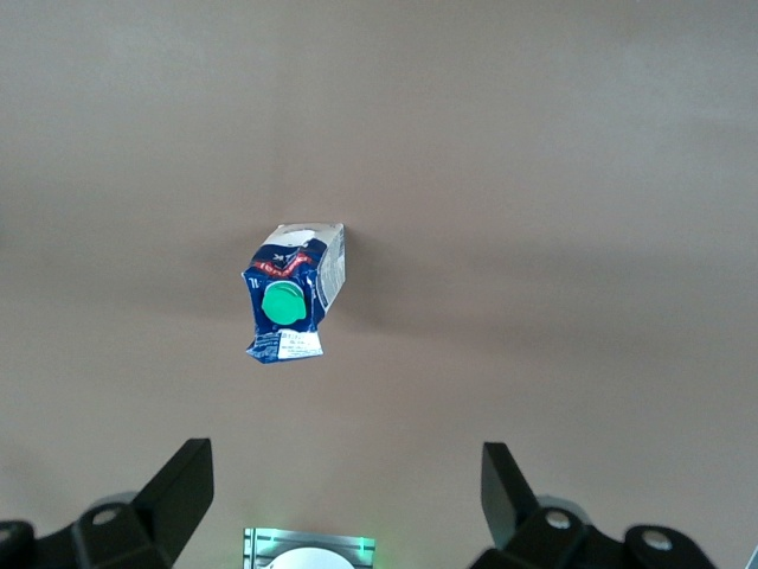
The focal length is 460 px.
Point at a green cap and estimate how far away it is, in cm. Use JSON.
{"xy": [282, 305], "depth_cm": 35.1}
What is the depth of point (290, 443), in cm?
62.6
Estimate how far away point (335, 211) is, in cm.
52.3
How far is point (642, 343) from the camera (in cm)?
57.6
